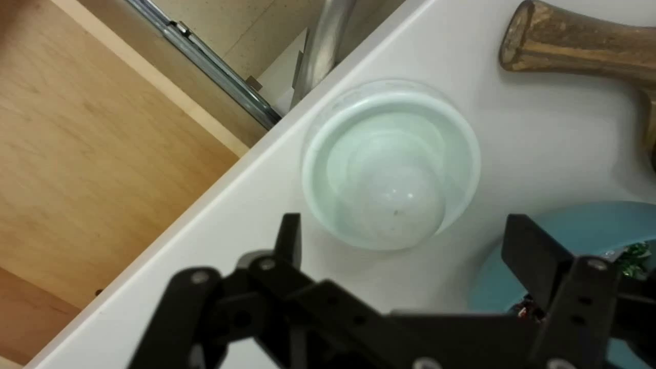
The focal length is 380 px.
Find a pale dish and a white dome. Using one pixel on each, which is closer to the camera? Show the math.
Pale dish: at (335, 179), depth ~ 22.6 cm
White dome: at (399, 205), depth ~ 18.3 cm
Compare the depths: 18.3 < 22.6
Closer: white dome
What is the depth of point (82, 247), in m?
0.461
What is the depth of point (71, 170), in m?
0.409
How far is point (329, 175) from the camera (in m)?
0.226
